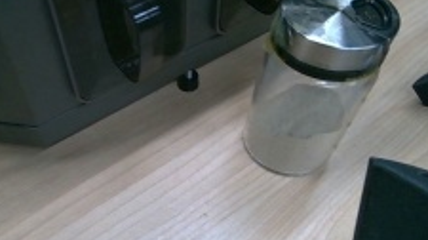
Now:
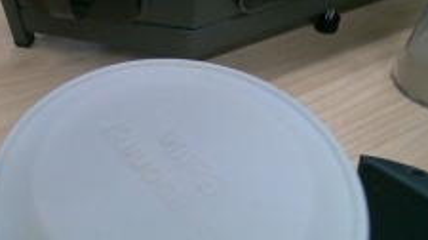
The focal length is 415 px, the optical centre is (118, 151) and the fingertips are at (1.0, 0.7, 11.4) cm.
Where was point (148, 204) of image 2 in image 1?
out of view
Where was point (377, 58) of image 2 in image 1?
[233, 116]
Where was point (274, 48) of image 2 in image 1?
[136, 115]
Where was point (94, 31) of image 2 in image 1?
out of view
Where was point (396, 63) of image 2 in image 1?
[246, 125]
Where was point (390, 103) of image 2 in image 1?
[238, 170]
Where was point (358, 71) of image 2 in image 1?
[213, 135]
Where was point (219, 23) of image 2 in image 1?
[64, 114]
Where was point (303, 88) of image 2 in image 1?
[159, 161]
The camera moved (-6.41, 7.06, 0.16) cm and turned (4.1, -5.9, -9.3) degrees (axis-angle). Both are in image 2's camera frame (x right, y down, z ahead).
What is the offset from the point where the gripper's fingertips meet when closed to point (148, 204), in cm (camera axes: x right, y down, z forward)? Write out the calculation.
In image 1: out of view, so can't triangulate
Depth by eye ~ 7.3 cm
Right of the camera = (x - centre x) * depth / focal length = (148 - 118) * 7.3 / 415 = 0.5 cm
Down from the camera = (y - centre y) * depth / focal length = (204 - 151) * 7.3 / 415 = 0.9 cm
Offset = (right, down, depth) - fingertips = (0.5, 0.9, 7.3) - (1.0, 0.7, 11.4) = (-0.5, 0.2, -4.1) cm
Would the fingertips close on that exact spot? maybe
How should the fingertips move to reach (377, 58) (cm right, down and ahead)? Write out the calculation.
In image 1: (233, 116)
Lens distortion: small
Corrected for the turn = (233, 116) rotated by (-4.1, 5.9, 9.3) degrees = (282, 168)
Parallax in y = 168 - 58 = 110 px
Pixels from centre = 168 - 151 = 17 px
Depth = (focal length * move down - pixels from centre * move ahead) / parallax = (415 * 7.06 - 17 * 0.16) / 110 = (2929.9 - 2.72) / 110 = 2927.18 / 110 = 26.6 cm
Right of the camera ~ 16.8 cm
Down from the camera ~ -6.0 cm
Offset = (right, down, depth) - fingertips = (16.8, -6.0, 26.6) - (1.0, 0.7, 11.4) = (15.8, -6.7, 15.2) cm
Would the fingertips close on that exact spot? no
